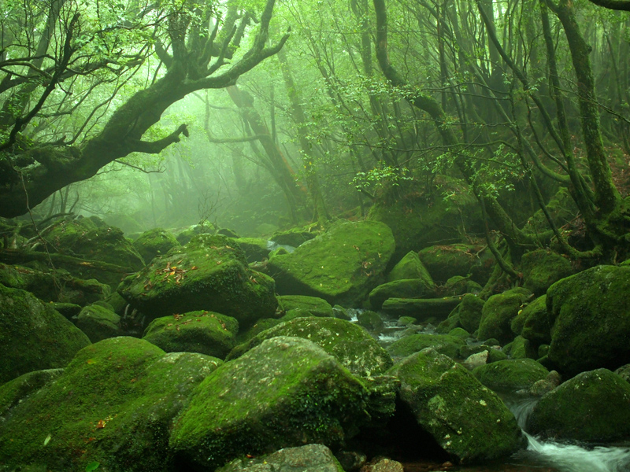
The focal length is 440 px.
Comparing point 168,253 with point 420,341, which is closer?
point 420,341

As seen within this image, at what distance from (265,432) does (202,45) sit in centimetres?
1331

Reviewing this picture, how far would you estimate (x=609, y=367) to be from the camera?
18.6ft

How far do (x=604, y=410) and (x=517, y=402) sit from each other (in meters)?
1.25

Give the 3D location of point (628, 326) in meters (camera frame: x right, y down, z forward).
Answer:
(3.95, 1.15, 5.41)

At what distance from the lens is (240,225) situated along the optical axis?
34.6 meters

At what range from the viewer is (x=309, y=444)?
364 cm

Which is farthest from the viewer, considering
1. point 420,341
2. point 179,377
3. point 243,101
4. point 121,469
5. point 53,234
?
point 243,101

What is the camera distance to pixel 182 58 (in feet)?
42.7

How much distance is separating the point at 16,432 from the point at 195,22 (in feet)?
35.6

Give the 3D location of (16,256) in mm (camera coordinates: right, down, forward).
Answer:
(-6771, 474, 10179)

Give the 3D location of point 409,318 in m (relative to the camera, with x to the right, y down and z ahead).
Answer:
(2.53, 2.21, 11.60)

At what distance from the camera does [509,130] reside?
16.7 meters

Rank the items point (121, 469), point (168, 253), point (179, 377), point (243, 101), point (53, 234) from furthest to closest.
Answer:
point (243, 101), point (53, 234), point (168, 253), point (179, 377), point (121, 469)

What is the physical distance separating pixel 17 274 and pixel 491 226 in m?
13.4

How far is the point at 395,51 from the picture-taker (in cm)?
1900

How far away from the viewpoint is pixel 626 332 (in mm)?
5426

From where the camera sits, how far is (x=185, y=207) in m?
48.6

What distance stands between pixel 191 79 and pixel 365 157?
1146 cm

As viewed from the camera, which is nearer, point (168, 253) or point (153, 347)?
point (153, 347)

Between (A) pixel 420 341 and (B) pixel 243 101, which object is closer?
(A) pixel 420 341

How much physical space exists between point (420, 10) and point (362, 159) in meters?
7.82

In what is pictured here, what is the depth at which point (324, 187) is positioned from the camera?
27682 mm
